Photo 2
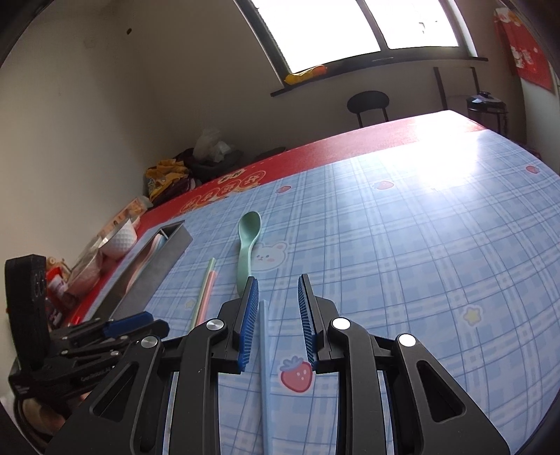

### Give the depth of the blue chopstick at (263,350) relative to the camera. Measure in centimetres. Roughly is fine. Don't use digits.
Fifteen centimetres

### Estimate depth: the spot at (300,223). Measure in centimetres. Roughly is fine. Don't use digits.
Twenty-eight centimetres

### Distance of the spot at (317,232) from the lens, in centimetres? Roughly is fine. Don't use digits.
Twenty-five centimetres

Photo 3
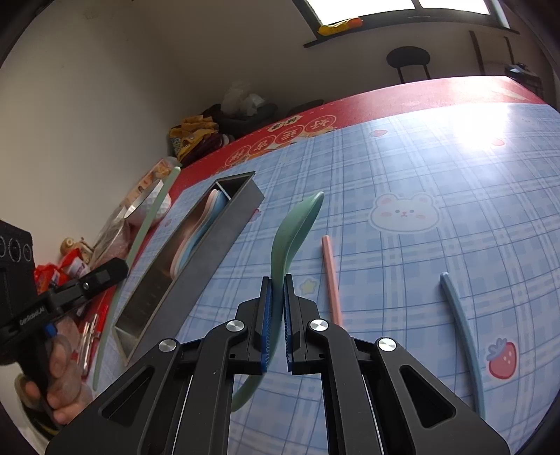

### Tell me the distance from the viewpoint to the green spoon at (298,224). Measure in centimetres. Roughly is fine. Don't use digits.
Eleven centimetres

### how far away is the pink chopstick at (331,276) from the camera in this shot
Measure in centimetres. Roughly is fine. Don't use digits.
Sixteen centimetres

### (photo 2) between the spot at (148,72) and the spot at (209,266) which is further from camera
The spot at (148,72)

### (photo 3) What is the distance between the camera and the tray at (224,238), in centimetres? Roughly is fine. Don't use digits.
Twenty-five centimetres

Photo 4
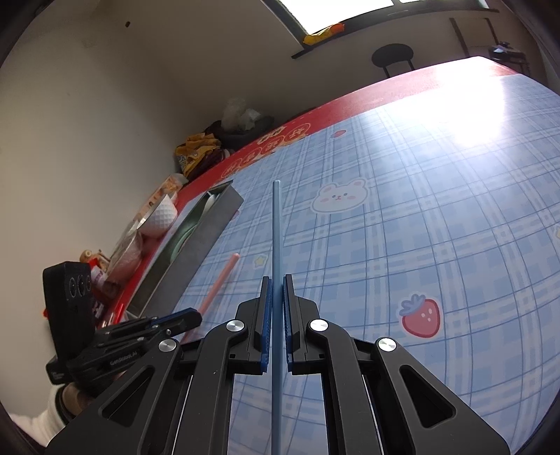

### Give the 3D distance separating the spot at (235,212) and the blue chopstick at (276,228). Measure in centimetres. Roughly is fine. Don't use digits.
Twenty-one centimetres

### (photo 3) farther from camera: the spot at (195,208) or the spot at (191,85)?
The spot at (191,85)

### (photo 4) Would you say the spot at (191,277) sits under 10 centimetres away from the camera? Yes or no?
No

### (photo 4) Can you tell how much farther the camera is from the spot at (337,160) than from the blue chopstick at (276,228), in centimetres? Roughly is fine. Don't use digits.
Twelve centimetres

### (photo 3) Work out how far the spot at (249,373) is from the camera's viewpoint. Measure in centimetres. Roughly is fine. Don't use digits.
Six centimetres

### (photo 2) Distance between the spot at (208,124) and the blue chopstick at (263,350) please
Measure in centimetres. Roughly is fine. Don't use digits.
One hundred forty-three centimetres

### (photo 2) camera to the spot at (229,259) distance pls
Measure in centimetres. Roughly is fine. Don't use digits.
Twenty-nine centimetres

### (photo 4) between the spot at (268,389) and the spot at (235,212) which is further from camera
The spot at (235,212)

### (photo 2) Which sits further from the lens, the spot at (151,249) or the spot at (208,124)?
The spot at (208,124)

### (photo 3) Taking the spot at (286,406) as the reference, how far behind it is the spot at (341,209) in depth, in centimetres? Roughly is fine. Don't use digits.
Ten centimetres

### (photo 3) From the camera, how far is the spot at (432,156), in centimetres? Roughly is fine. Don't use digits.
Nineteen centimetres

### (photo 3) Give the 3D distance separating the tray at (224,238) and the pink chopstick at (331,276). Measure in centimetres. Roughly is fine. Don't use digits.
Fourteen centimetres

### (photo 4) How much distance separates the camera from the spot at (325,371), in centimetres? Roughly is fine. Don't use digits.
Six centimetres

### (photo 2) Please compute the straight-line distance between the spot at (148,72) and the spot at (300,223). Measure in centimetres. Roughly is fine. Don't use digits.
One hundred sixty-six centimetres

